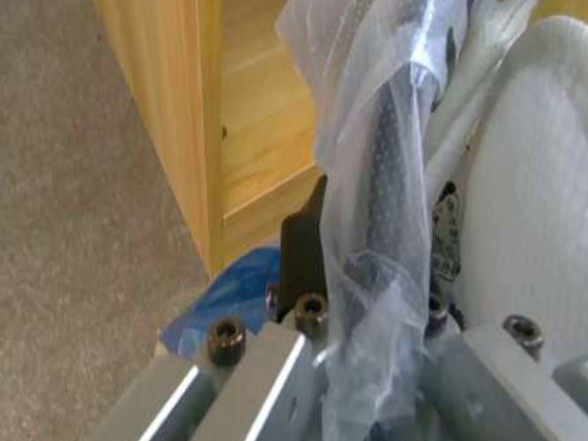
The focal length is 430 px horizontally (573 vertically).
Question: Tell me how far it is between pixel (74, 356) and pixel (144, 335).
(A) 0.066 m (B) 0.035 m (C) 0.123 m
Answer: (A)

Question: Tell me how far it is between pixel (12, 311) and pixel (5, 149).
(A) 0.097 m (B) 0.450 m (C) 0.161 m (D) 0.269 m
Answer: (C)

Question: Tell me how far it is between pixel (37, 71) and pixel (76, 369).
(A) 0.208 m (B) 0.318 m (C) 0.136 m
Answer: (B)

Question: Which has the lower depth value, pixel (144, 335) or pixel (37, 71)?
(A) pixel (144, 335) (B) pixel (37, 71)
Answer: (A)

Question: What depth does the camera see pixel (74, 356) at?
(A) 0.106 m (B) 0.053 m (C) 0.424 m (D) 0.212 m
Answer: (C)

Question: From the camera, how far is pixel (5, 149)?
(A) 1.137 m (B) 0.761 m (C) 1.701 m (D) 0.509 m
Answer: (D)

Question: Estimate how far from the lens pixel (36, 281) is.
(A) 2.466 m (B) 1.399 m (C) 0.794 m (D) 0.450 m
Answer: (D)

